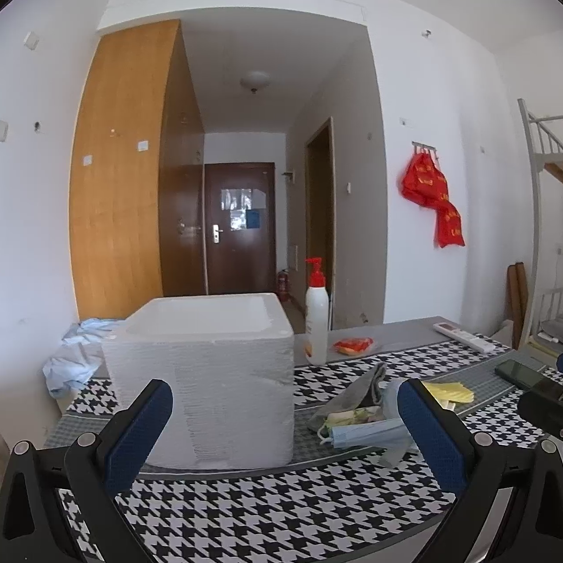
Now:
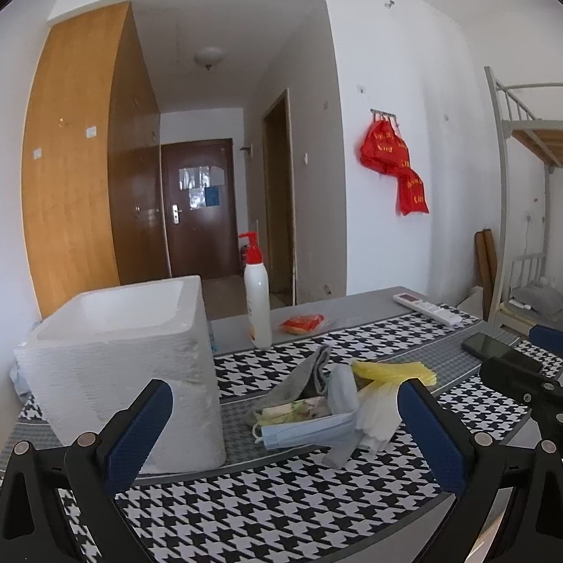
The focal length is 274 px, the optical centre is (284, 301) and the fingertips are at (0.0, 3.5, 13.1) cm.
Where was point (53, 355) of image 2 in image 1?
[151, 349]
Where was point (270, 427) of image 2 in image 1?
[340, 428]
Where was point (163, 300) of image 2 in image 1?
[249, 311]
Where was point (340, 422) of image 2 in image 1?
[400, 425]
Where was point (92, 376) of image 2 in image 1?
[190, 372]
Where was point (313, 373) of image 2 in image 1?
[371, 386]
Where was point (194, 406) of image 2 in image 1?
[281, 404]
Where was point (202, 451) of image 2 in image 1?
[276, 448]
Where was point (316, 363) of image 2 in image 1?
[374, 377]
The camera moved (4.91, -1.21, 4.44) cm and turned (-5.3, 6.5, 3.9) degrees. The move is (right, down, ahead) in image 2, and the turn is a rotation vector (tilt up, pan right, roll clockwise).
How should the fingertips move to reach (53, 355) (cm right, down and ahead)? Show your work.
In image 1: (151, 349)
Lens distortion: too large to triangulate
Estimated depth ≈ 15.6 cm
Right of the camera ≈ -18.3 cm
Down from the camera ≈ 4.3 cm
Offset = (right, down, depth) − fingertips = (-18.3, 4.3, 15.6) − (0.0, 3.5, 13.1) = (-18.3, 0.8, 2.5) cm
Would closing now pinch that exact spot? no
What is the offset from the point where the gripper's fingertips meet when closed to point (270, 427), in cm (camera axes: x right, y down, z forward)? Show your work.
In image 1: (340, 428)
Lens distortion: too large to triangulate
Estimated depth ≈ 23.3 cm
Right of the camera ≈ -1.2 cm
Down from the camera ≈ 11.7 cm
Offset = (right, down, depth) − fingertips = (-1.2, 11.7, 23.3) − (0.0, 3.5, 13.1) = (-1.2, 8.2, 10.2) cm
Would closing now pinch that exact spot? no
